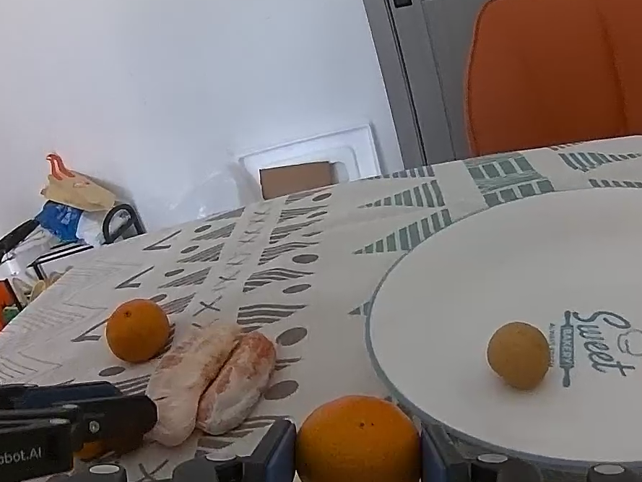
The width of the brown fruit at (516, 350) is 2.7 centimetres.
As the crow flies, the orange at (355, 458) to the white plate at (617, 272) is 20.4 centimetres.
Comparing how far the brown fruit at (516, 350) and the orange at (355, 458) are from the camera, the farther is the brown fruit.
